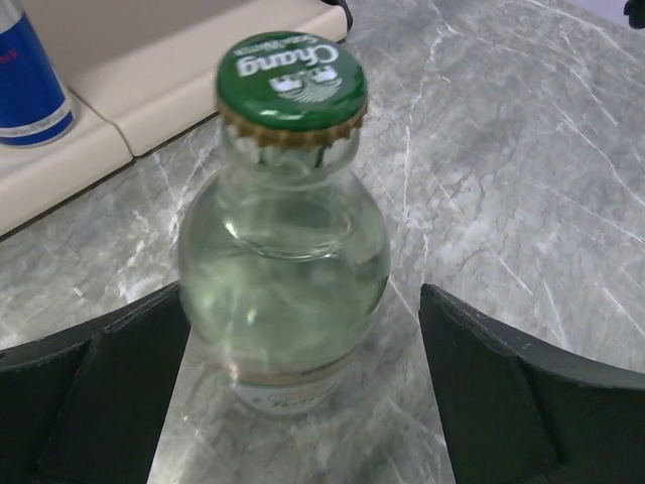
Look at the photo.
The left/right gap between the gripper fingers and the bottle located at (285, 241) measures 2 mm left.
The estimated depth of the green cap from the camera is 64 mm.
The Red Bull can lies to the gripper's left.
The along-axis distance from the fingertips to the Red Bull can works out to 115 mm.
